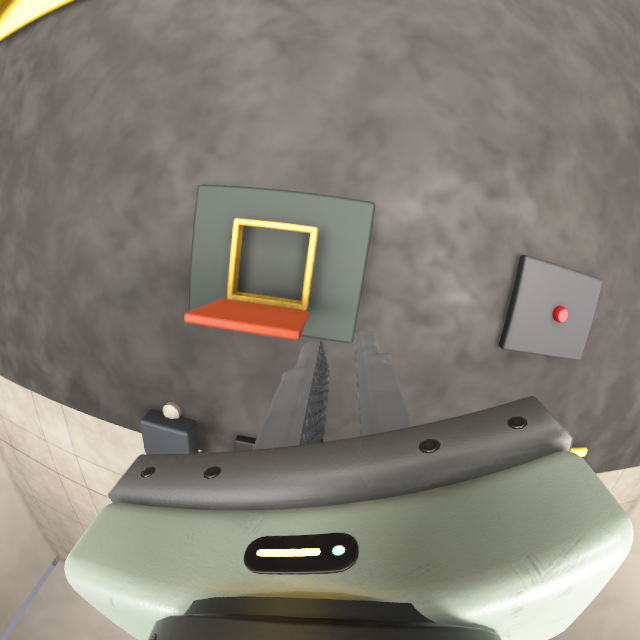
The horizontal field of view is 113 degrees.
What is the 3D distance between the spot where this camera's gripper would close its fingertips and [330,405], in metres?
0.135

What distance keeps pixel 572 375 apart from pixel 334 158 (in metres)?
0.335

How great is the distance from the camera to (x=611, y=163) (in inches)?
8.48

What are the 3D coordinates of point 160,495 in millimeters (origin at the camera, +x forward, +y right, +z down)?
(62, -38, 41)

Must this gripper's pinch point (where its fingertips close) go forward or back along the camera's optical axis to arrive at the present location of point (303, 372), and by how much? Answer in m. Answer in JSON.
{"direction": "back", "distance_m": 0.043}

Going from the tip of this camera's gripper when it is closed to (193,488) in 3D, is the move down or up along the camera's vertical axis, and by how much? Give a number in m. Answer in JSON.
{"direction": "down", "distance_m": 0.019}

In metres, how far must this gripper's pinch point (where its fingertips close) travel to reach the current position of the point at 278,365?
0.125

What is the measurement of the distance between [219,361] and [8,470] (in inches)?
130.99

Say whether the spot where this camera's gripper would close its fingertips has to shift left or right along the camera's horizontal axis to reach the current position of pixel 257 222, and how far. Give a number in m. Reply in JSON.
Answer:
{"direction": "left", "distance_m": 0.060}

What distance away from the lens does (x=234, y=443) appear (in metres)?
0.325

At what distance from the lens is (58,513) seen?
1793 millimetres

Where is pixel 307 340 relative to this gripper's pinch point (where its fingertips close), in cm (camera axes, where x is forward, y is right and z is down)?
(10.3, -2.4, -0.2)

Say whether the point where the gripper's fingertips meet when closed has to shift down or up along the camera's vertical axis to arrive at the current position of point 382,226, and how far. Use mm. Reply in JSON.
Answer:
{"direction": "up", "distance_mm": 97}

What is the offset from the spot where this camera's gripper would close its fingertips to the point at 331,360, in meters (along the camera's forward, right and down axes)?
(0.107, -0.002, 0.016)

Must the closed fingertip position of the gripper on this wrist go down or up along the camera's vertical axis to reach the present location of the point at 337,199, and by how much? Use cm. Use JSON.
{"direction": "up", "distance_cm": 11.5}

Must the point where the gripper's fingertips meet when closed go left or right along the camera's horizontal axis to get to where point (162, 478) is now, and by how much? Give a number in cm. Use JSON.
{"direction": "left", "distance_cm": 5.2}

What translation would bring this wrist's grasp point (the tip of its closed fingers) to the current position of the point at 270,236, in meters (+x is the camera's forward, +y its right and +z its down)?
(0.070, -0.052, -0.087)

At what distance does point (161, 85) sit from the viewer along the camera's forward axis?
22.6 cm

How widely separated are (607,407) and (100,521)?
1.603 feet

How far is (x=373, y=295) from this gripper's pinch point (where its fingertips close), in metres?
0.103
